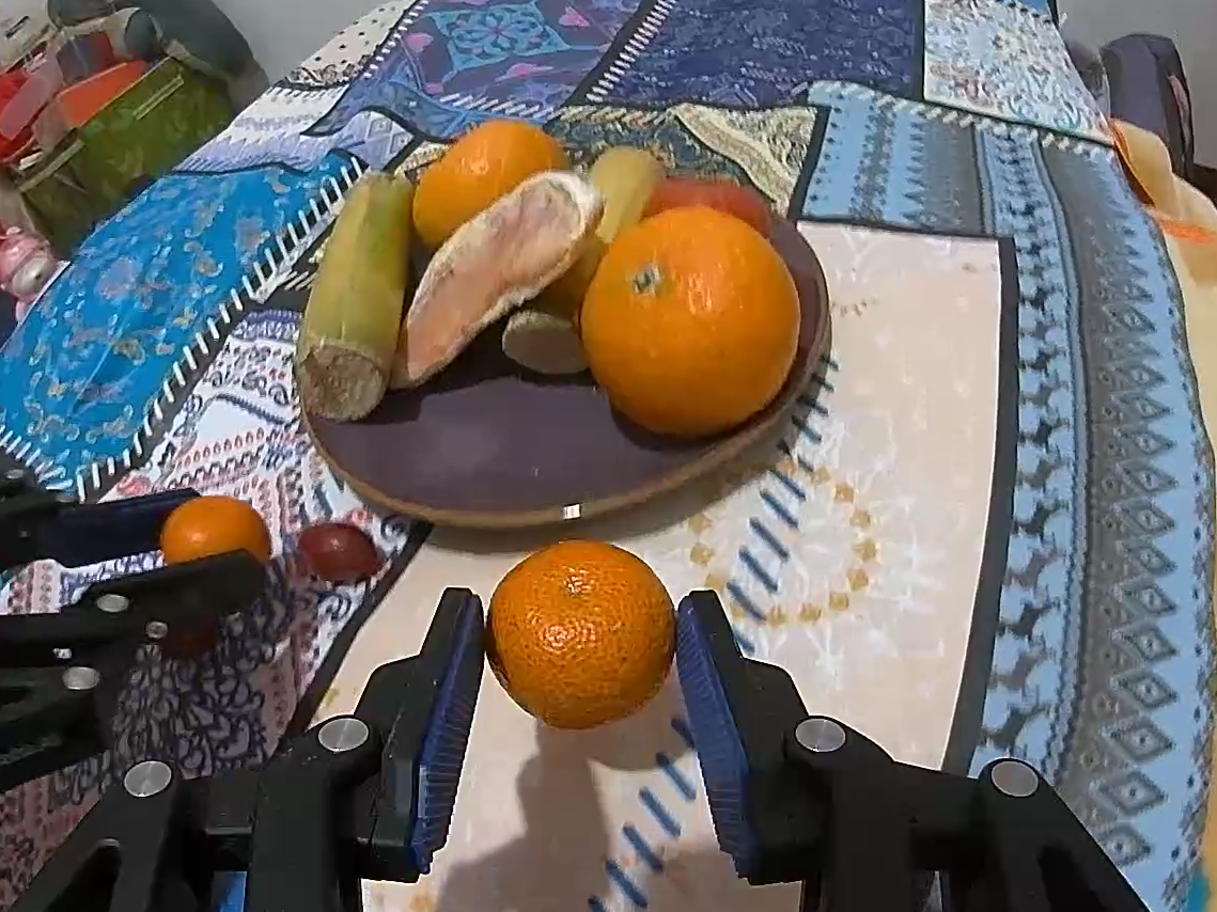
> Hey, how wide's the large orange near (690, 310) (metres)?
0.058
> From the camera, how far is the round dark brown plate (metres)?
0.213
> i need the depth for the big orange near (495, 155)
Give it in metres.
0.229
